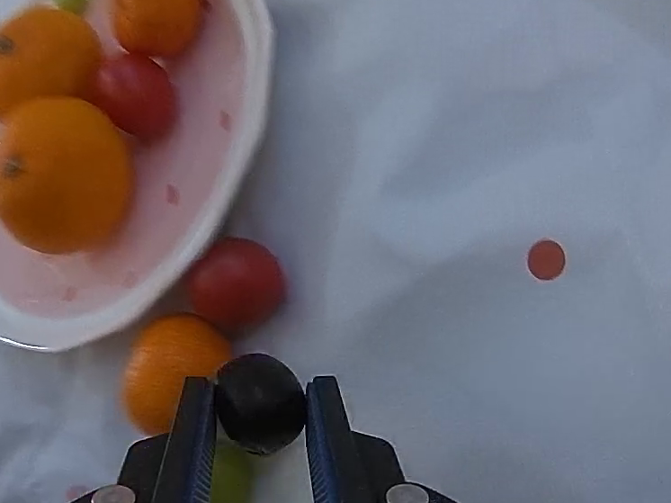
From the image, the width of the red tomato is estimated at 3.1 centimeters.
Between the mandarin and the dark round fruit at pixel (258, 405), the one lying at greater depth is the mandarin.
Of the green fruit at pixel (234, 489) and the plate, the one with the larger depth is the plate.
